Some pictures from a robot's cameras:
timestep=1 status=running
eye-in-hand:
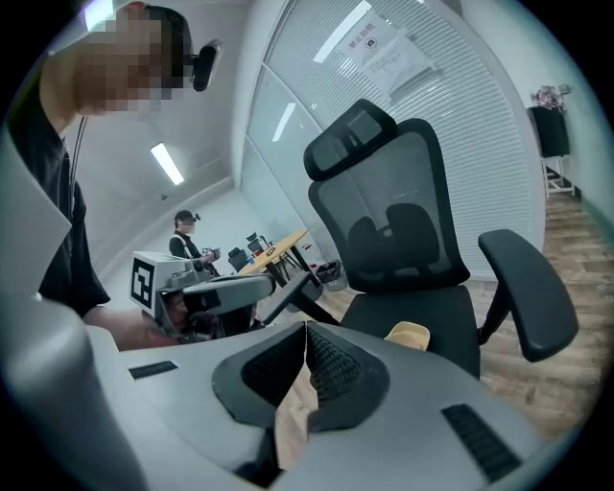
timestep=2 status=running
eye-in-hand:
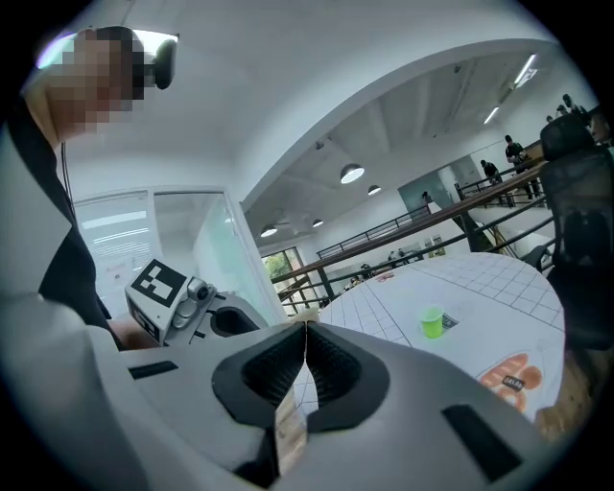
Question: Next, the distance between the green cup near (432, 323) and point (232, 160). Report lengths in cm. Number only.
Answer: 276.5

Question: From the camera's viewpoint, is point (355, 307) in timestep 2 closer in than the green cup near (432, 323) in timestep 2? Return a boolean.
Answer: False

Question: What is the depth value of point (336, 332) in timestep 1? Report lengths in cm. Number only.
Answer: 8.9

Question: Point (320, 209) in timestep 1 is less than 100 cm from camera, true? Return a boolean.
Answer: True

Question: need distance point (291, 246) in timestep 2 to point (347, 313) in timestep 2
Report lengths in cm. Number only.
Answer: 606.2

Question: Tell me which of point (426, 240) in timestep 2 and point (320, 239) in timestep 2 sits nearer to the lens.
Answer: point (426, 240) in timestep 2

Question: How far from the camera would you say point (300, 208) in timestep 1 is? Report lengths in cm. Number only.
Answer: 187.0

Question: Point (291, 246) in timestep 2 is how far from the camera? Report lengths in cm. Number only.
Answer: 663.1

